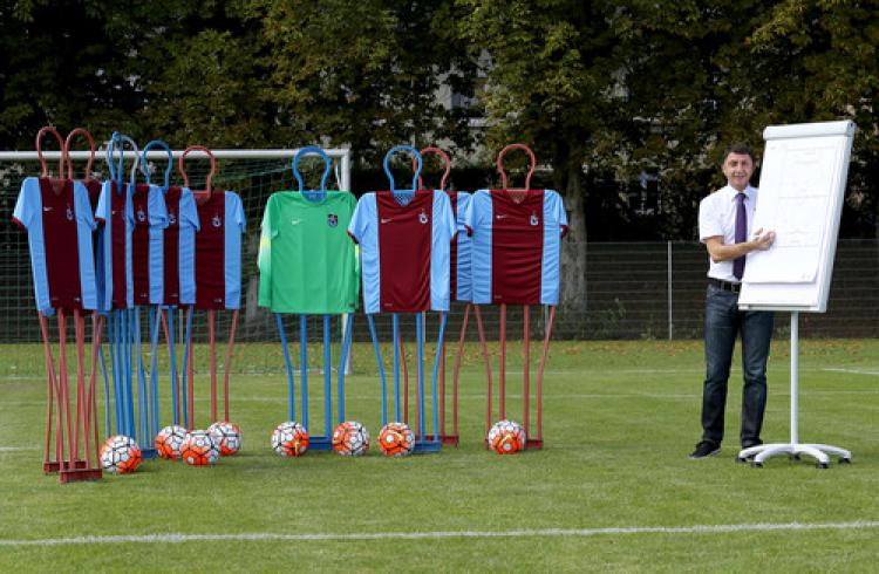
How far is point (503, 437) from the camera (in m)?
11.14
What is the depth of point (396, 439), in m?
10.95
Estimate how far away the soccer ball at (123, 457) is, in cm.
1010.9
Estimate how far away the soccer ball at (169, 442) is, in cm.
1094.5
